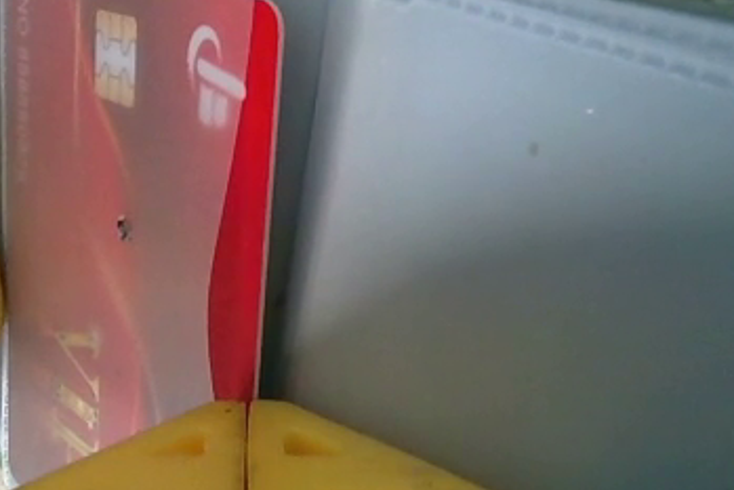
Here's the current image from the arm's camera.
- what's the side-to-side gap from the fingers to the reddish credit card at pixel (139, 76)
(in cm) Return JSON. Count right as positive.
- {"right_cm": -1.3}
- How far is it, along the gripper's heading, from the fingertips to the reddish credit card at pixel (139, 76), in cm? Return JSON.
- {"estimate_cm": 2.6}
